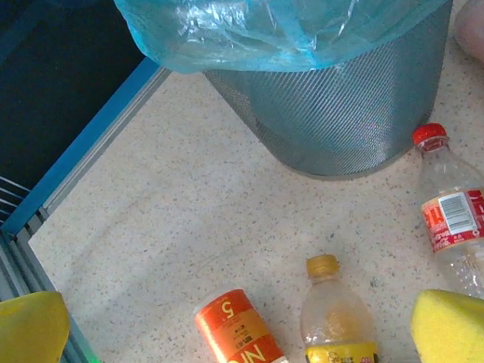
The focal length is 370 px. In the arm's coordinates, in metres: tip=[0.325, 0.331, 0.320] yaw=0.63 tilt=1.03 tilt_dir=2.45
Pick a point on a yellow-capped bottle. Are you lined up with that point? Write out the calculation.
Yellow-capped bottle: pixel (334, 319)
Going straight down, the gripper lands at: (356, 357)
Offset right in the image ≈ -0.014 m
Offset up in the image ≈ 0.030 m
Image right, in the arm's axes = (cos(yaw), sin(yaw)) = (cos(0.63), sin(0.63)) = (0.808, 0.589)
Image up, in the arm's axes = (-sin(yaw), cos(yaw)) = (-0.589, 0.808)
Move = offset right · image right + offset up · image up = -0.014 · (0.808, 0.589) + 0.030 · (-0.589, 0.808) = (-0.029, 0.016) m
Goal = tip + move = (0.325, 0.331) + (-0.029, 0.016) = (0.296, 0.347) m
Length of the move = √((-0.029)² + 0.016²) = 0.033 m
Lined up (within 0.02 m)? 0.033 ≥ 0.02, so no
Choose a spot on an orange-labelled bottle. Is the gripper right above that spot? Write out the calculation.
Orange-labelled bottle: pixel (236, 342)
Going straight down, the gripper lands at: (356, 357)
Offset right in the image ≈ -0.103 m
Offset up in the image ≈ 0.016 m
Image right, in the arm's axes = (cos(yaw), sin(yaw)) = (cos(0.63), sin(0.63)) = (0.808, 0.589)
Image up, in the arm's axes = (-sin(yaw), cos(yaw)) = (-0.589, 0.808)
Move = offset right · image right + offset up · image up = -0.103 · (0.808, 0.589) + 0.016 · (-0.589, 0.808) = (-0.093, -0.048) m
Goal = tip + move = (0.325, 0.331) + (-0.093, -0.048) = (0.232, 0.283) m
Length of the move = √((-0.093)² + (-0.048)²) = 0.105 m
Lined up (within 0.02 m)? 0.105 ≥ 0.02, so no
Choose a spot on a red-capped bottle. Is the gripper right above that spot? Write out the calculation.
Red-capped bottle: pixel (455, 221)
Going straight down, the gripper lands at: (356, 357)
Offset right in the image ≈ 0.098 m
Offset up in the image ≈ 0.098 m
Image right, in the arm's axes = (cos(yaw), sin(yaw)) = (cos(0.63), sin(0.63)) = (0.808, 0.589)
Image up, in the arm's axes = (-sin(yaw), cos(yaw)) = (-0.589, 0.808)
Move = offset right · image right + offset up · image up = 0.098 · (0.808, 0.589) + 0.098 · (-0.589, 0.808) = (0.021, 0.137) m
Goal = tip + move = (0.325, 0.331) + (0.021, 0.137) = (0.346, 0.468) m
Length of the move = √(0.021² + 0.137²) = 0.139 m
Lined up (within 0.02 m)? 0.139 ≥ 0.02, so no
